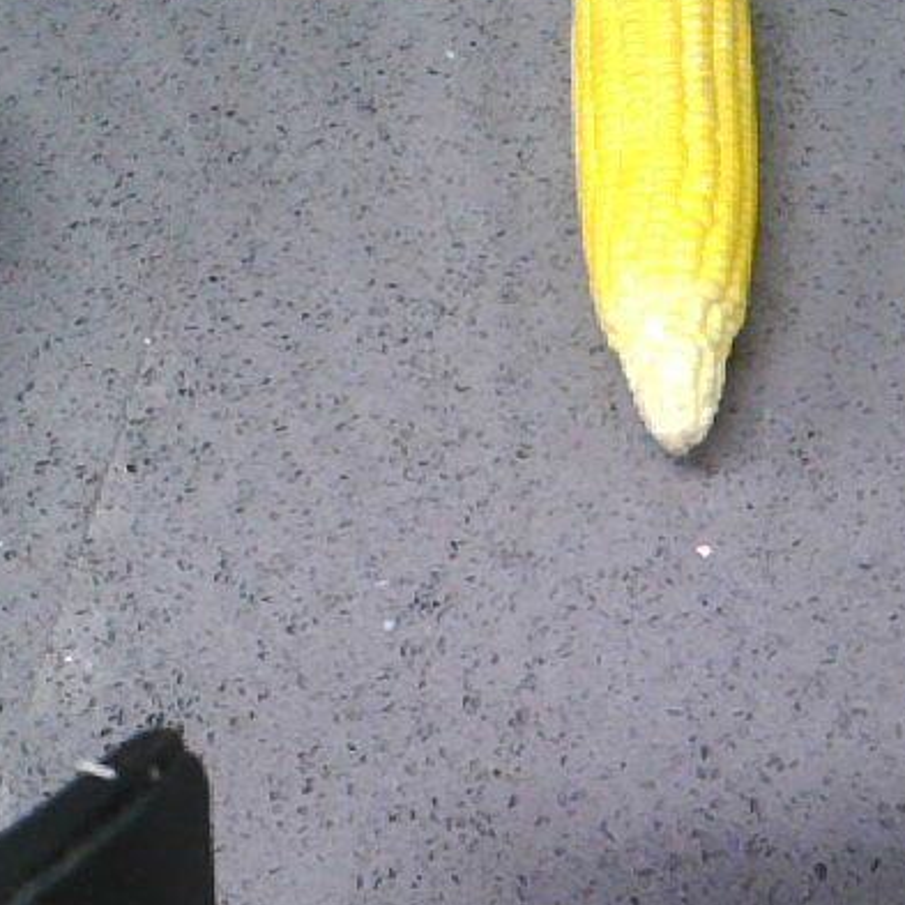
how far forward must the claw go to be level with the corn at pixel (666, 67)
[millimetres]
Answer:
210mm ahead.
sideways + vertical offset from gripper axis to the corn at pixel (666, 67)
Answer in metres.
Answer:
Move the gripper 0.021m to the right and 0.070m up.
